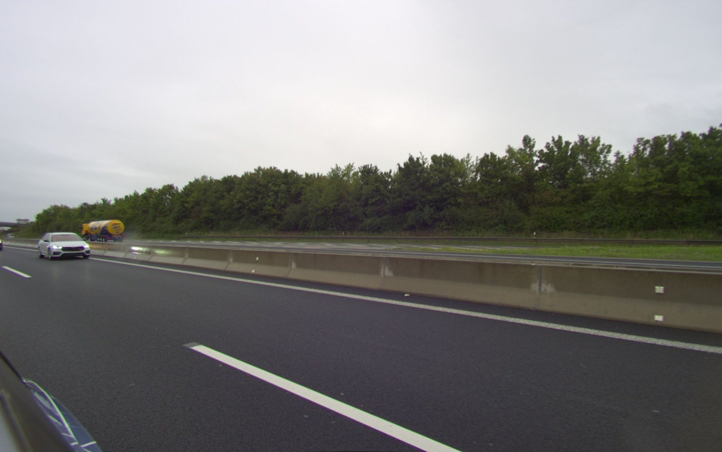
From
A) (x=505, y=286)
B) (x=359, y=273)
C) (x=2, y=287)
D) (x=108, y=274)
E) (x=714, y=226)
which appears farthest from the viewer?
(x=714, y=226)

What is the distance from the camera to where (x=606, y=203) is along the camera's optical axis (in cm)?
3966

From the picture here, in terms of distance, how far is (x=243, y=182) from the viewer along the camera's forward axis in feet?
231

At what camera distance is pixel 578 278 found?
633cm

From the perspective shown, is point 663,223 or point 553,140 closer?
point 663,223

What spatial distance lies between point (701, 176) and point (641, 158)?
5199mm

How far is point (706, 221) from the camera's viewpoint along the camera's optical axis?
117 ft

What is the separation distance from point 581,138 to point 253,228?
169ft

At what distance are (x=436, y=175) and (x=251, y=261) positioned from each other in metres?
39.5

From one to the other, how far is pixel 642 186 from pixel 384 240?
28.4 m

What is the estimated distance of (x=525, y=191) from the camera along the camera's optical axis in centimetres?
4583

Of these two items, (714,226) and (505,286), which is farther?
(714,226)

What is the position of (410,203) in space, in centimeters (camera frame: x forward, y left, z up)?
(5089, -745, 281)

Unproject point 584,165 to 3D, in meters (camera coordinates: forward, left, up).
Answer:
(42.85, -26.14, 6.51)

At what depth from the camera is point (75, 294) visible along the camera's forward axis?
9077 millimetres

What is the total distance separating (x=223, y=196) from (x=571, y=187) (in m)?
59.0

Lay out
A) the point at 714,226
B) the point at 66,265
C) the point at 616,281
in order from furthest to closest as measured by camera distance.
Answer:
the point at 714,226 → the point at 66,265 → the point at 616,281

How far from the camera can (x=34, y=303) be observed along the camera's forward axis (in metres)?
8.07

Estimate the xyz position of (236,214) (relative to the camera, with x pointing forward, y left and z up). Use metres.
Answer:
(69.94, 22.12, 1.83)

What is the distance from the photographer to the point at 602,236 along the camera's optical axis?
128 ft

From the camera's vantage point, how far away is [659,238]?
35.7 meters

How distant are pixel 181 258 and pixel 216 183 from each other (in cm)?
6391

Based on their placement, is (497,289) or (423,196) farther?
(423,196)
